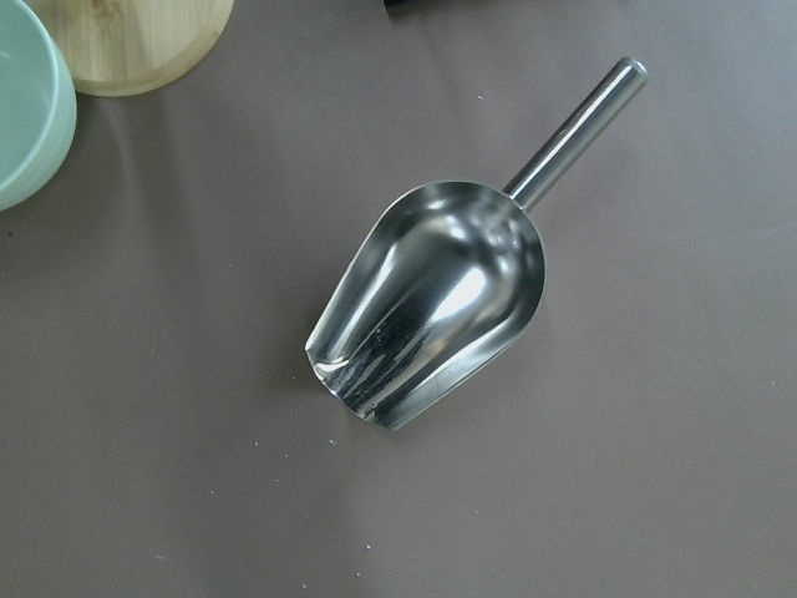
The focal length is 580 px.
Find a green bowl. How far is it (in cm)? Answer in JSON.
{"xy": [25, 112], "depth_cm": 35.1}
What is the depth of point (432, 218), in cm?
30.8
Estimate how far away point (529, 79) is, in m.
0.35
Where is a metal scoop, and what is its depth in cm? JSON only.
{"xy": [430, 304], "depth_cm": 31.4}
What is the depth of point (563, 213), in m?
0.34
